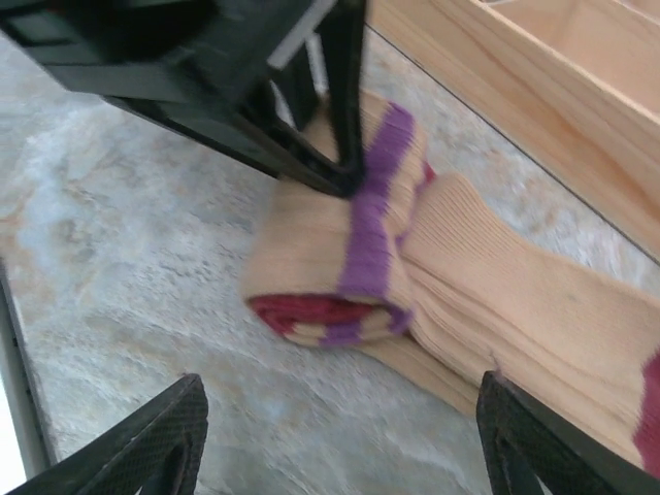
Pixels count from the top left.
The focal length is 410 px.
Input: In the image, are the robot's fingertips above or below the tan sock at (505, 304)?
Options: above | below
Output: below
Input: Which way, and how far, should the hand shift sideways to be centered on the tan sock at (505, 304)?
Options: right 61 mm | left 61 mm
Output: right 61 mm
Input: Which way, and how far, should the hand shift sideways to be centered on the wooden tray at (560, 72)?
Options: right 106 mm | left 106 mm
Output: right 106 mm
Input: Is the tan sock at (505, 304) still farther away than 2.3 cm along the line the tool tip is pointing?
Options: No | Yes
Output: Yes
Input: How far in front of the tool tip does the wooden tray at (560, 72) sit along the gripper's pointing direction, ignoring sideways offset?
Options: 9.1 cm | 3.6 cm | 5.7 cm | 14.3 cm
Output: 14.3 cm
